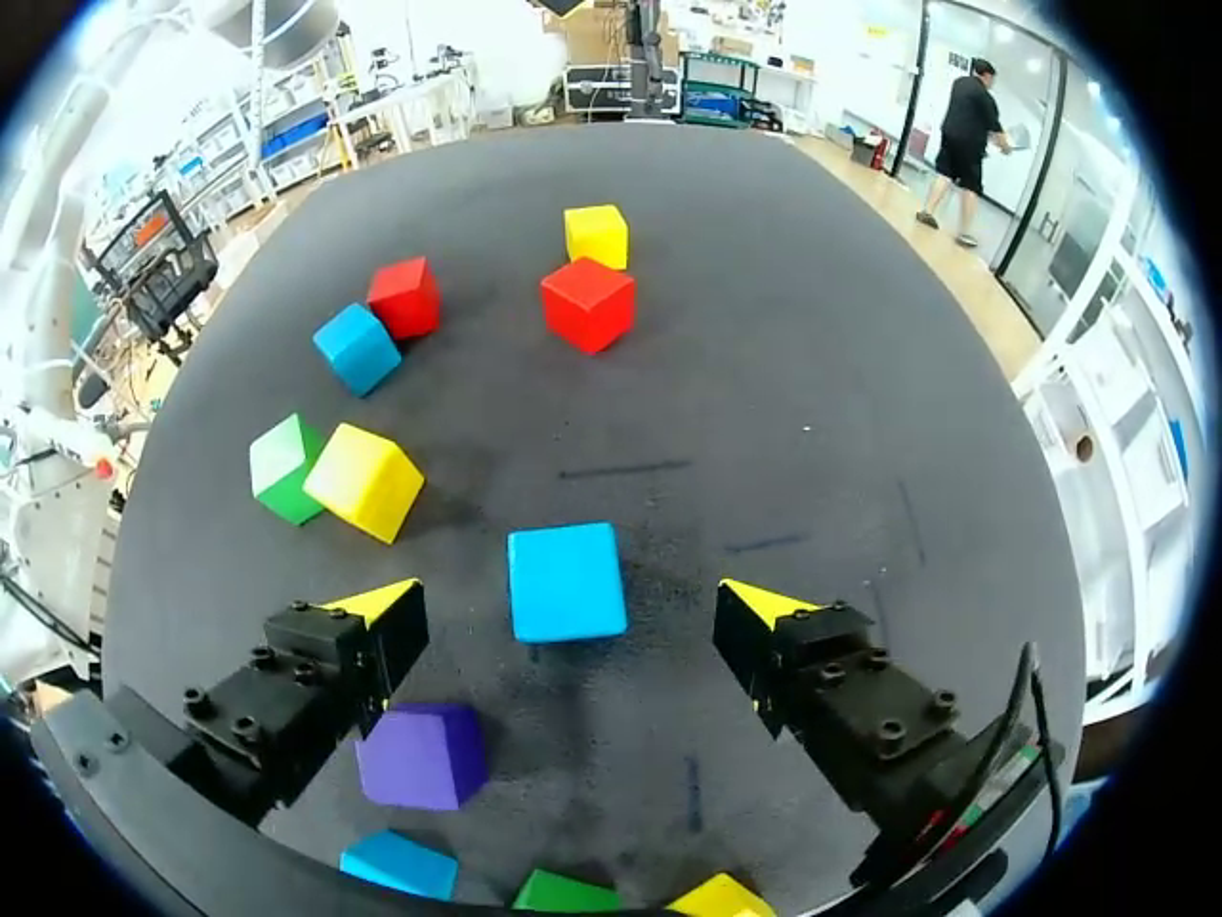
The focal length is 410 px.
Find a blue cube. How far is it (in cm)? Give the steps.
Pixel: (564, 579)
Edge pixels: (509, 590), (621, 577)
Size in pixels = sqrt((621 - 509)^2 + (590 - 577)^2) = 113 px
Real size ≈ 3.1 cm
Depth = focal length * real size / size in pixels = 410 * 3.1 / 113 = 11.2 cm
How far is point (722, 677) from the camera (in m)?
0.11
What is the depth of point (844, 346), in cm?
18.4
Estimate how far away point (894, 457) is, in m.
0.15
